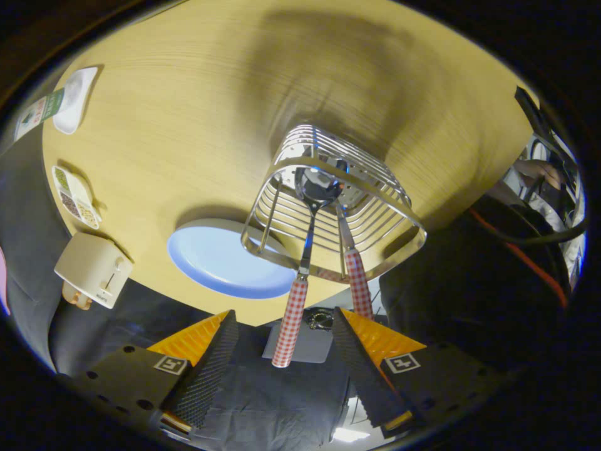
Q1. What depth does the camera see the point at (198,200) at? Roughly is fine.
A1. 228 millimetres

Q2. Looking at this photo, what's the depth of the desk @ (186,126)? Roughly is fine.
A2. 158 millimetres

Q3. Checking: how far is the point at (198,200) from the desk @ (186,126)? Roughly is fine.
A3. 106 millimetres

Q4. At what distance from the camera does the plate @ (218,260) appear? Roughly is fine.
A4. 314 millimetres

Q5. What's the camera depth reading for the point at (311,82)? Roughly is fine.
A5. 126 millimetres

